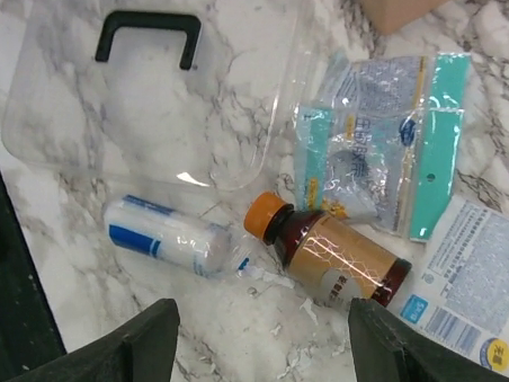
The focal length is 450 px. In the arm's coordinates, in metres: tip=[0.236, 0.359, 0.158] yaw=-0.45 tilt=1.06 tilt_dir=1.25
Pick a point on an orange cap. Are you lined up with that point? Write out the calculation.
Orange cap: pixel (262, 210)
Going straight down, the gripper lands at: (317, 315)
Offset right in the picture ≈ -0.026 m
Offset up in the picture ≈ 0.061 m
Picture right, in the arm's axes = (cos(yaw), sin(yaw)) = (cos(-0.45), sin(-0.45)) = (0.900, -0.435)
Picture up, in the arm's axes = (-sin(yaw), cos(yaw)) = (0.435, 0.900)
Move = offset right · picture right + offset up · picture up = -0.026 · (0.900, -0.435) + 0.061 · (0.435, 0.900) = (0.003, 0.066) m
New position = tip + move = (0.236, 0.359) + (0.003, 0.066) = (0.239, 0.425) m
Length of the move = √(0.003² + 0.066²) = 0.066 m
Lined up (within 0.02 m)? 0.066 ≥ 0.02, so no
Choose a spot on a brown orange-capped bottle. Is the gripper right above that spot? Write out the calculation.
Brown orange-capped bottle: pixel (338, 263)
Going straight down, the gripper lands at: (317, 315)
Offset right in the picture ≈ 0.018 m
Offset up in the picture ≈ 0.027 m
Picture right, in the arm's axes = (cos(yaw), sin(yaw)) = (cos(-0.45), sin(-0.45)) = (0.900, -0.435)
Picture up, in the arm's axes = (-sin(yaw), cos(yaw)) = (0.435, 0.900)
Move = offset right · picture right + offset up · picture up = 0.018 · (0.900, -0.435) + 0.027 · (0.435, 0.900) = (0.028, 0.016) m
New position = tip + move = (0.236, 0.359) + (0.028, 0.016) = (0.264, 0.375) m
Length of the move = √(0.028² + 0.016²) = 0.032 m
Lined up (within 0.02 m)? 0.032 ≥ 0.02, so no
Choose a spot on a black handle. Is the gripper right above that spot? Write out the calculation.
Black handle: pixel (119, 18)
Going straight down, the gripper lands at: (317, 315)
Offset right in the picture ≈ -0.135 m
Offset up in the picture ≈ 0.212 m
Picture right, in the arm's axes = (cos(yaw), sin(yaw)) = (cos(-0.45), sin(-0.45)) = (0.900, -0.435)
Picture up, in the arm's axes = (-sin(yaw), cos(yaw)) = (0.435, 0.900)
Move = offset right · picture right + offset up · picture up = -0.135 · (0.900, -0.435) + 0.212 · (0.435, 0.900) = (-0.029, 0.250) m
New position = tip + move = (0.236, 0.359) + (-0.029, 0.250) = (0.207, 0.609) m
Length of the move = √((-0.029)² + 0.250²) = 0.252 m
Lined up (within 0.02 m)? 0.252 ≥ 0.02, so no
